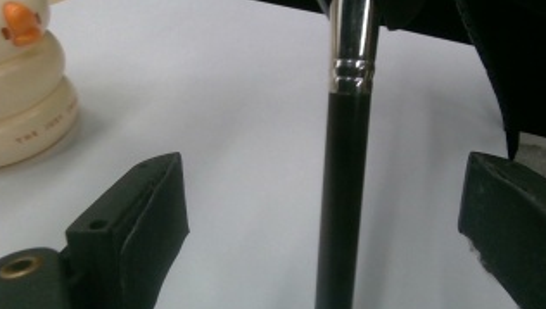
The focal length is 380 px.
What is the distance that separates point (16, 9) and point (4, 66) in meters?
0.031

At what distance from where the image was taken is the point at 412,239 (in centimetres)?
21.8

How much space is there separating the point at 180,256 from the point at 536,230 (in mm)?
167

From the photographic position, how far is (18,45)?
203 mm

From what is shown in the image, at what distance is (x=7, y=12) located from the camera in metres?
0.196

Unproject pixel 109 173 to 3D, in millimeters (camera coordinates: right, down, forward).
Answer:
(-103, 12, 241)

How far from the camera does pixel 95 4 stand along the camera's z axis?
1.476 ft

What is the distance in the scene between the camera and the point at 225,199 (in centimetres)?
23.1

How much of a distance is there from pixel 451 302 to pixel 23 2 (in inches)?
10.89

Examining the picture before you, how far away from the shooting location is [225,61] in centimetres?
36.6

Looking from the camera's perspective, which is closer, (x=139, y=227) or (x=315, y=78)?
(x=139, y=227)

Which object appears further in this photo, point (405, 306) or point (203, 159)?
point (203, 159)

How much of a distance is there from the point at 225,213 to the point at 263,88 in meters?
0.145

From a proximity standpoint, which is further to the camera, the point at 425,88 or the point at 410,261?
the point at 425,88

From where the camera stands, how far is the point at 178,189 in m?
0.093

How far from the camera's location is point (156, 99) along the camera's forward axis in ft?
1.010

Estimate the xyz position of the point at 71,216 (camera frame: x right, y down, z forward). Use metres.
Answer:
(-0.113, 0.035, 0.213)
